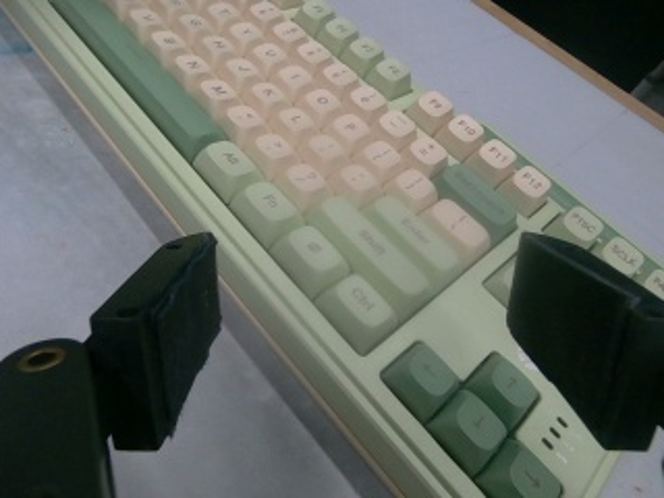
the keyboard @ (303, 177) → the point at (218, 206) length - 3.3 centimeters
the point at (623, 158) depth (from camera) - 31.8 centimeters
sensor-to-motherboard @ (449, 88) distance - no motherboard visible
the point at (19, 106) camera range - 18.8 centimeters
